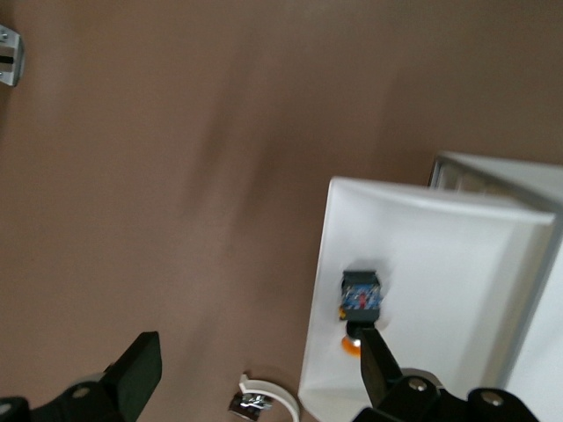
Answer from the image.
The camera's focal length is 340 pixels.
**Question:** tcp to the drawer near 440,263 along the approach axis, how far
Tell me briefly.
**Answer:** Something like 15.1 centimetres.

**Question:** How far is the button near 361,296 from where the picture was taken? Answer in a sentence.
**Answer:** It's roughly 31.7 centimetres from the lens.

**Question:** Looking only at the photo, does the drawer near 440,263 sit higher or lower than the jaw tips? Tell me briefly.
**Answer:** The drawer near 440,263 is higher in the photo.

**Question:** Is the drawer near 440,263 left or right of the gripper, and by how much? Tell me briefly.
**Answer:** Should be 15.8 centimetres to the right.

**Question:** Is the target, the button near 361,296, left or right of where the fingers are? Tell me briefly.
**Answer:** Right, that's it.

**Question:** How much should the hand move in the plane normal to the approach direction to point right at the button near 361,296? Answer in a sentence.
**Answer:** Move 8.5 centimetres to the right and 3.6 centimetres down.

